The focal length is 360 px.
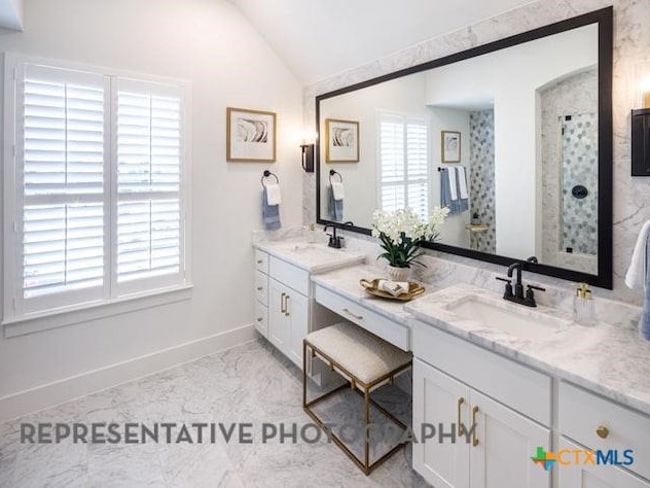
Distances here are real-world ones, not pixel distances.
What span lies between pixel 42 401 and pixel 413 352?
233 cm

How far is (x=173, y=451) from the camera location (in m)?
1.95

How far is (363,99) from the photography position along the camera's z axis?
2.60 metres

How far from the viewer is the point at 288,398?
7.89 ft

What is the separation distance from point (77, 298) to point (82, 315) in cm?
13

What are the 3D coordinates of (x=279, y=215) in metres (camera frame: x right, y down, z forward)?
(-0.40, -0.25, 3.18)

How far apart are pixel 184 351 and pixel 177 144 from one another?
5.16 ft

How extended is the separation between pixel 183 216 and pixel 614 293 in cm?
257

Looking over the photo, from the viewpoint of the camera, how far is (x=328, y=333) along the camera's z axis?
220 cm

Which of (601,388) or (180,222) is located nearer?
(601,388)

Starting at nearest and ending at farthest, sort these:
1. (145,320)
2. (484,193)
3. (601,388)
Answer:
(601,388) < (484,193) < (145,320)

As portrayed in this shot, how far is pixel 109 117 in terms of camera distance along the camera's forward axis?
2.33m

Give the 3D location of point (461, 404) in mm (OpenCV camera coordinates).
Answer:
(526, 618, 1404)

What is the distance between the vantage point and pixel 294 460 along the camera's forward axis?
1891 millimetres

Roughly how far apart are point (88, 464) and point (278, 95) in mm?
2828

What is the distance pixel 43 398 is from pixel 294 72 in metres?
3.02

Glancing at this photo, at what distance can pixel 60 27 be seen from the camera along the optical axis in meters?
2.17

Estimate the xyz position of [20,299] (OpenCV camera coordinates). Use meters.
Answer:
(-1.81, 0.33, 2.16)

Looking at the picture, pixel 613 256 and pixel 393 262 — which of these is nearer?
pixel 613 256

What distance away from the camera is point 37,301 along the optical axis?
2.22 meters

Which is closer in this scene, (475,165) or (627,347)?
(627,347)

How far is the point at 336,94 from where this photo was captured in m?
2.83

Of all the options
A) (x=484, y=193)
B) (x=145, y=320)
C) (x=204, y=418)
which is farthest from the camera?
(x=145, y=320)
